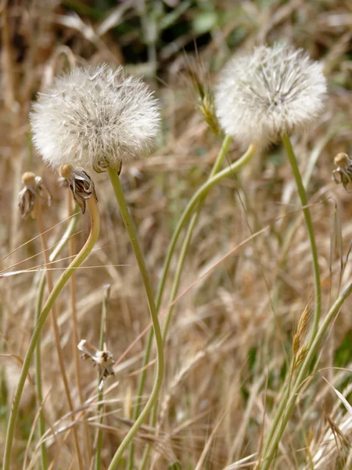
depth to the dandelion stem near (316,274) ... 41.4 centimeters
which farther point (93,148) vs point (267,93) ... point (267,93)
the fuzzy white sphere near (95,118) distance to camera ... 37.1 centimeters
farthest of point (220,108) and point (87,93) ... point (220,108)
